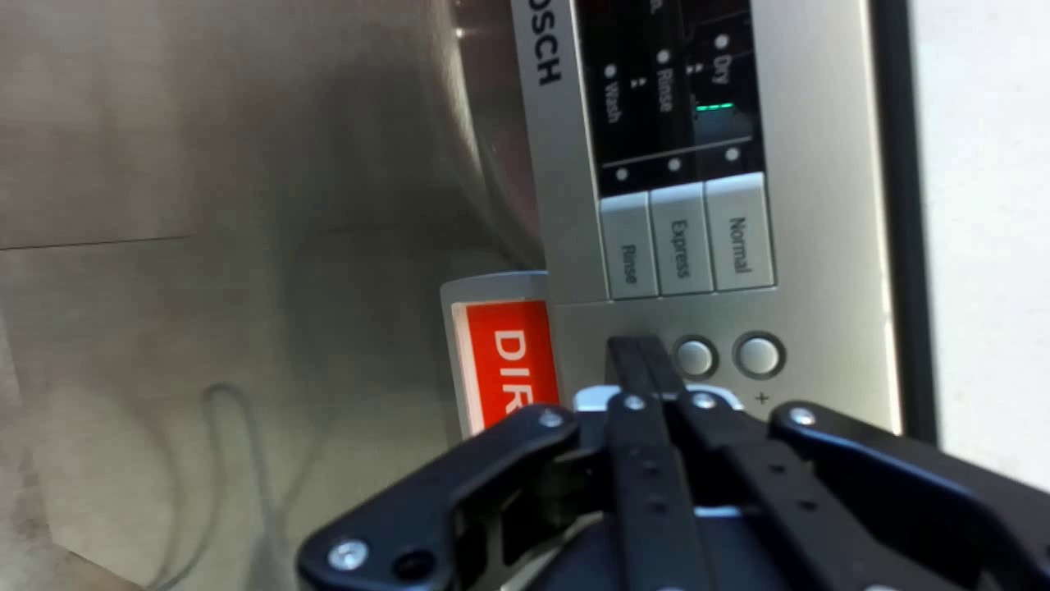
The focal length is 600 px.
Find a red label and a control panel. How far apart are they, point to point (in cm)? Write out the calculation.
Red label: at (512, 361), depth: about 22.3 cm
Control panel: at (820, 245), depth: about 15.6 cm
Offset across the image: about 9.0 cm
Depth offset = 22.3 - 15.6 = 6.7 cm
Total distance = sqrt(offset across the image^2 + depth offset^2) = sqrt(9.0^2 + 6.7^2) = 11.2 cm
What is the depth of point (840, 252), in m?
0.154
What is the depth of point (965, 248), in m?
0.143
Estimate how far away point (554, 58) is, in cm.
18.3
